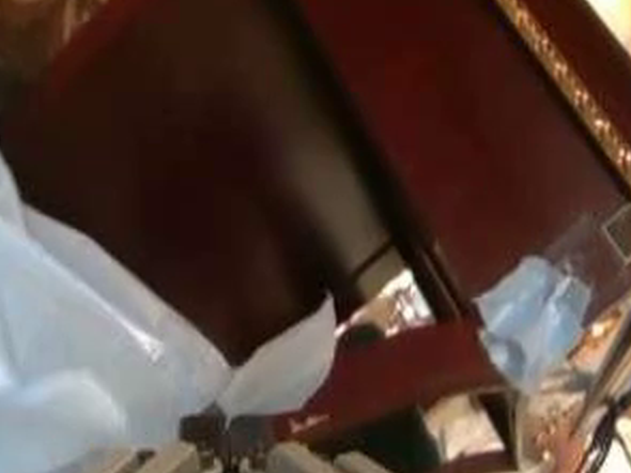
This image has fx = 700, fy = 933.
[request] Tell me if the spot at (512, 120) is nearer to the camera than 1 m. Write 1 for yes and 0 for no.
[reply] 1
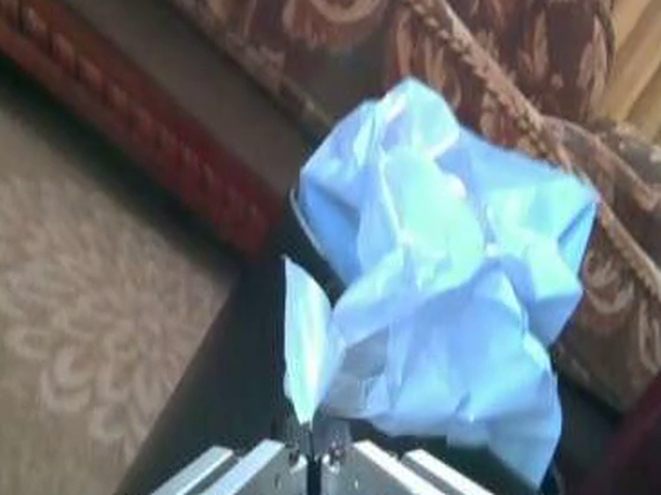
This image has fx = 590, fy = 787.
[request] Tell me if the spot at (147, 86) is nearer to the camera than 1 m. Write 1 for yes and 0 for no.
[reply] 1
